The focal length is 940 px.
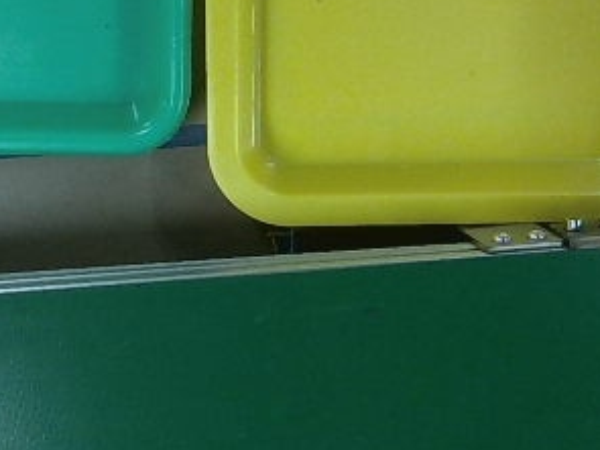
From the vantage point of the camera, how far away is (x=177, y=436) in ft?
1.305

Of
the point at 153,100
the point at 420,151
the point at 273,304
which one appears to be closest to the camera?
the point at 273,304

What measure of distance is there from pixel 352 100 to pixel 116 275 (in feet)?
0.459

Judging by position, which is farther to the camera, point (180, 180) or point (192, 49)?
point (180, 180)

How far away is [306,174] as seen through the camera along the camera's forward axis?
439 mm

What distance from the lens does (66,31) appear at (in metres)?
0.421

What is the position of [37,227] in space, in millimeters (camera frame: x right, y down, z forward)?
(-125, 1, 443)

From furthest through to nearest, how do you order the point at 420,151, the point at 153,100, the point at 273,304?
the point at 420,151, the point at 153,100, the point at 273,304

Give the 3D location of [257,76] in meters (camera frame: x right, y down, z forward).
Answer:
(-0.020, -0.069, 0.431)

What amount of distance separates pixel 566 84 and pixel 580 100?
11mm

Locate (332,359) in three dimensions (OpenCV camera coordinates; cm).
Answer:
(1.3, 5.6, 39.6)

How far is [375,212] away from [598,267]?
0.097 meters

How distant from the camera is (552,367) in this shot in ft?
1.333

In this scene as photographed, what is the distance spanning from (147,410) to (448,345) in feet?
0.423

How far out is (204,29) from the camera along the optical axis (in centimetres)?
42.2

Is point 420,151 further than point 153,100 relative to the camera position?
Yes

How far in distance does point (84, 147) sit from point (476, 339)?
0.188 meters

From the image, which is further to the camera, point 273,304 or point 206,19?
point 206,19

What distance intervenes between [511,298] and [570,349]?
3.5cm

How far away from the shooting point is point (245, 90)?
41.5cm

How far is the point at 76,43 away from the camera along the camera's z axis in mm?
423

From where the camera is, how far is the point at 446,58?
17.41 inches

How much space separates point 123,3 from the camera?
1.380ft
